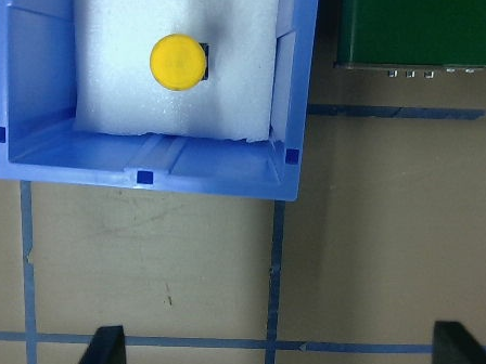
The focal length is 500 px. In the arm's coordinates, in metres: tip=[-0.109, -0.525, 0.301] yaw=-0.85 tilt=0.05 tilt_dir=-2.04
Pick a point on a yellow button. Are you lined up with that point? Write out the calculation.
Yellow button: pixel (179, 60)
Where the gripper would land: (246, 166)
Offset right in the image ≈ -0.047 m
Offset up in the image ≈ 0.095 m
Image right, in the arm's axes = (cos(yaw), sin(yaw)) = (cos(-0.85), sin(-0.85)) = (0.660, -0.751)
Image up, in the arm's axes = (-sin(yaw), cos(yaw)) = (0.751, 0.660)
Move = offset right × image right + offset up × image up = -0.047 × (0.660, -0.751) + 0.095 × (0.751, 0.660) = (0.040, 0.098) m
New position = tip + move = (-0.109, -0.525) + (0.040, 0.098) = (-0.069, -0.427) m
Length of the move = √(0.040² + 0.098²) = 0.106 m
Lined up (within 0.02 m)? 0.106 ≥ 0.02, so no
